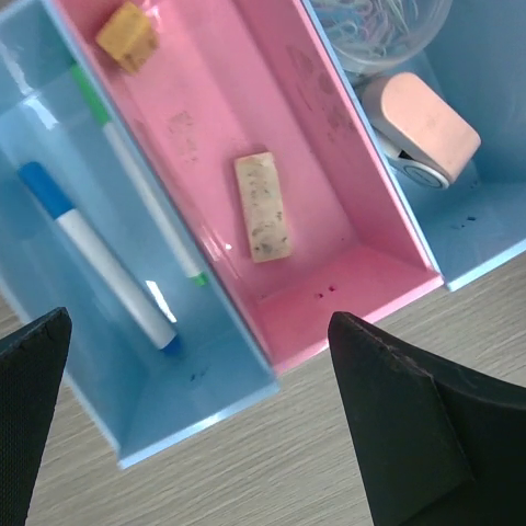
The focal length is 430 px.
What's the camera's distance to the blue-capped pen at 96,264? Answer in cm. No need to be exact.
23 centimeters
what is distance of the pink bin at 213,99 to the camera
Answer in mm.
217 millimeters
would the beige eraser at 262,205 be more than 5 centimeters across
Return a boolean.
false
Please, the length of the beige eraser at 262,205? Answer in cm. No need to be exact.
5 centimeters
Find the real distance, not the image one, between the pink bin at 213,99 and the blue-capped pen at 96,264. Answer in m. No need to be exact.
0.10 meters
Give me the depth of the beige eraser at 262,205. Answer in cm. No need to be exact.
22 centimeters
